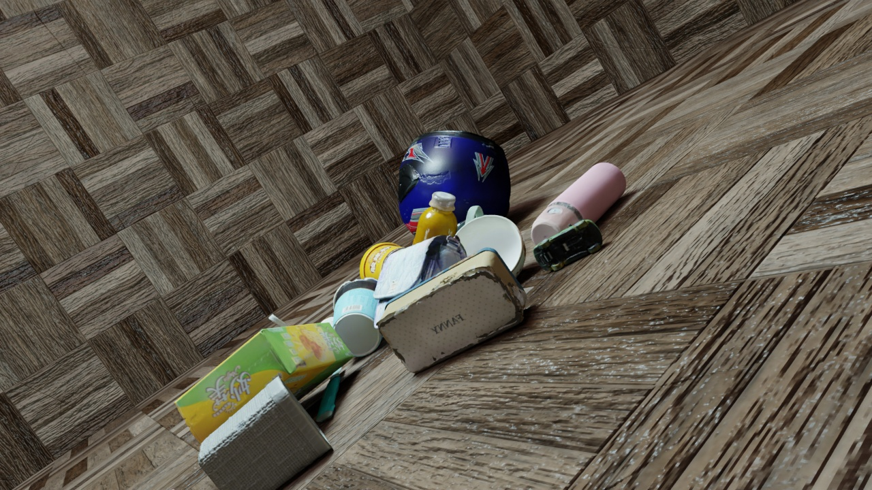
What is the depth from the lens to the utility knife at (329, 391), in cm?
89.0
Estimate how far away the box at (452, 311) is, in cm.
74.0
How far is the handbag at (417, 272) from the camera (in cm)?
89.8
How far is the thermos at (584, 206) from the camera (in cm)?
91.5
